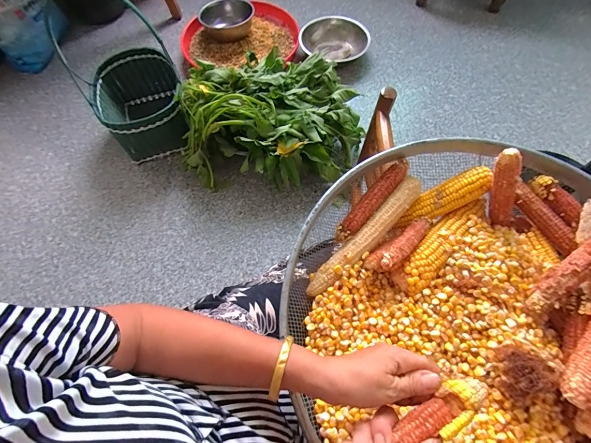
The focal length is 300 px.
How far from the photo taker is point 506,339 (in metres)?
0.370

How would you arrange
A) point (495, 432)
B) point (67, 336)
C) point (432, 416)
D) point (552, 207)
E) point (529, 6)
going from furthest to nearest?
point (529, 6) > point (552, 207) > point (495, 432) > point (432, 416) > point (67, 336)

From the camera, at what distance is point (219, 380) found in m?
0.307

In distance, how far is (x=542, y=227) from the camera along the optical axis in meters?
0.431

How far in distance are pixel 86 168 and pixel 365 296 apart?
98.3cm

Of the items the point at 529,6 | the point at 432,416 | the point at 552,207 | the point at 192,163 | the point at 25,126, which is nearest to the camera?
the point at 432,416

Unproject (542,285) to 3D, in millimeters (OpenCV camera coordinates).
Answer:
(314, 81, 379)

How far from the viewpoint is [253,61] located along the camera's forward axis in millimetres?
1000

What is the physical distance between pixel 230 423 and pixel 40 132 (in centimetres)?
117.2

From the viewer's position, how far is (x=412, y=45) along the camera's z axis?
1.181 m

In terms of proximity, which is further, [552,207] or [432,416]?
[552,207]

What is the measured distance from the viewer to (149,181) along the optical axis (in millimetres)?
946

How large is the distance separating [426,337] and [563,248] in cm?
23.6

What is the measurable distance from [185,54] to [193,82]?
0.385 m

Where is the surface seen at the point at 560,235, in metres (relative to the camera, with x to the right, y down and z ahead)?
(0.373, 0.020, 0.420)

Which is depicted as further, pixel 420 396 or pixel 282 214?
pixel 282 214

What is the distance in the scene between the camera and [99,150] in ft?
3.220

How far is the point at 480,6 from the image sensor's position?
125.3 centimetres

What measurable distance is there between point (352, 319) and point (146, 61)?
993 millimetres

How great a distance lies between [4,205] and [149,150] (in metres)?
0.452

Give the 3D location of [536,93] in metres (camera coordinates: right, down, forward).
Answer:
(0.861, -0.455, 1.064)

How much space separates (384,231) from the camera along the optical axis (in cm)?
43.1

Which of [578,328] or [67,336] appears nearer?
[67,336]
